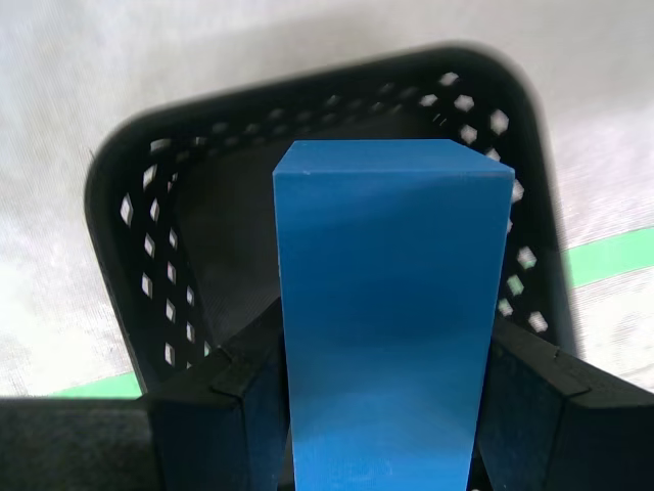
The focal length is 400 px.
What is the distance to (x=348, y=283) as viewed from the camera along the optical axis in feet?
0.24

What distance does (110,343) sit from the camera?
173 mm

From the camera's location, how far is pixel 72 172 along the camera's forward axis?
0.533 ft

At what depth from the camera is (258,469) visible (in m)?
0.07

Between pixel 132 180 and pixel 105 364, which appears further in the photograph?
pixel 105 364

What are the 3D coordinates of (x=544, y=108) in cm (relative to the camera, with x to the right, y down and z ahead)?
(9.4, -6.3, 17.9)

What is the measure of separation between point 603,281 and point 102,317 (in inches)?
9.16

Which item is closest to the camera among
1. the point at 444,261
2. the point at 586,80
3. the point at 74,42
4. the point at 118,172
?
the point at 444,261

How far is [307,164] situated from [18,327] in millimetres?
169

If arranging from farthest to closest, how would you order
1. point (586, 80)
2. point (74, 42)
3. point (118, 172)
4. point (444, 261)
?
point (586, 80), point (74, 42), point (118, 172), point (444, 261)

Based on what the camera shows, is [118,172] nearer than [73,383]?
Yes

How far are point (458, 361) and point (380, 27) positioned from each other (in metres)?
0.14

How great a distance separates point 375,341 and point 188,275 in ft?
0.37

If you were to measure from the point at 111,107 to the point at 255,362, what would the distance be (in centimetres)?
14.2

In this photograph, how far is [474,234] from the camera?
6.9cm

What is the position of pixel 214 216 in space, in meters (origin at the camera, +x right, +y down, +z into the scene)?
(-0.051, -0.014, 0.170)

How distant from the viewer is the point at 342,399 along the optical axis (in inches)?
3.25

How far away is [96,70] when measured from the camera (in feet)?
0.52

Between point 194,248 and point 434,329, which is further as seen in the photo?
point 194,248

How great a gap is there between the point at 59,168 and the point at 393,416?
16.2 centimetres

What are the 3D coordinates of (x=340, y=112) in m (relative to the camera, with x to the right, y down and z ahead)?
(0.002, -0.051, 0.147)

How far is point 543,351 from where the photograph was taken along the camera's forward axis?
0.07m

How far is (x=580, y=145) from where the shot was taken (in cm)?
18.3
